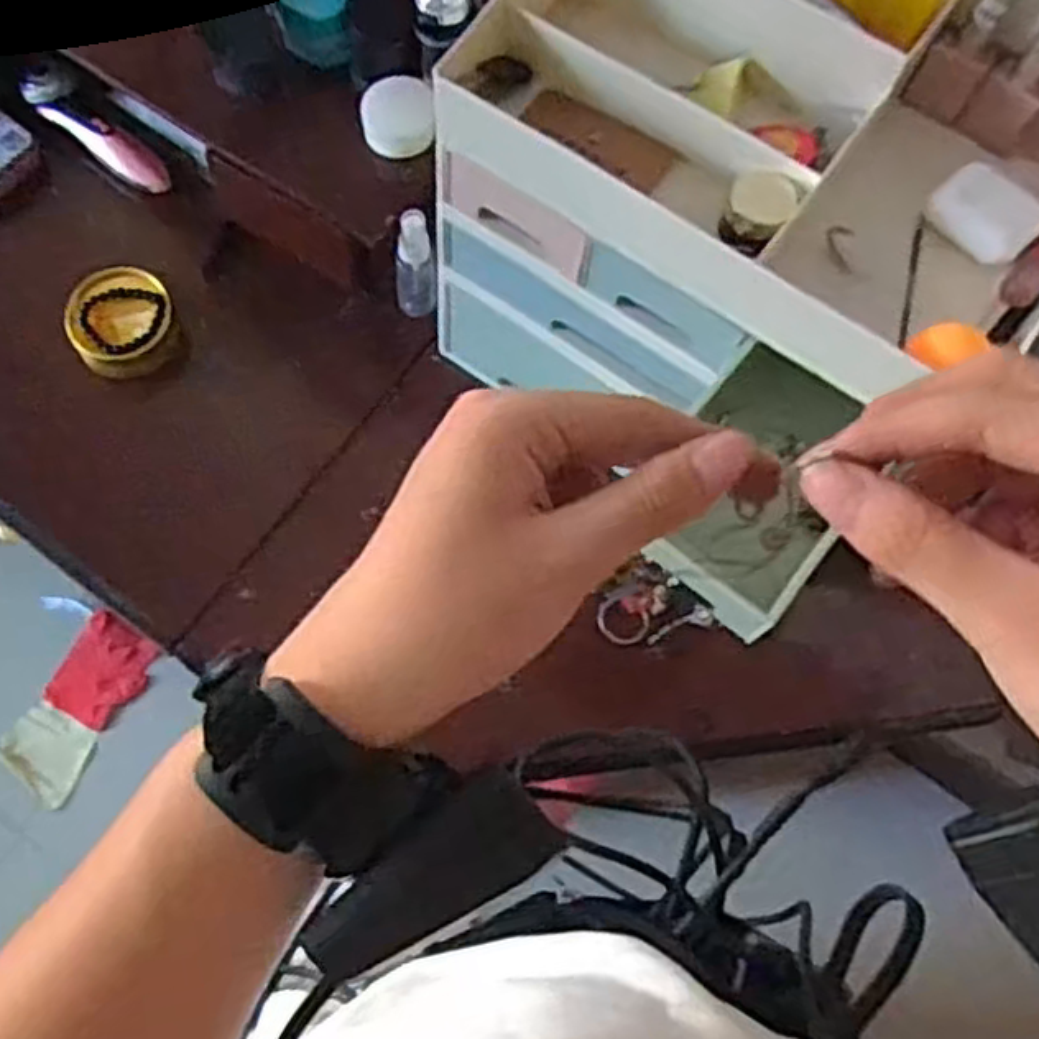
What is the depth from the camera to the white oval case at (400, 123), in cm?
77.9
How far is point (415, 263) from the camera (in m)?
0.788
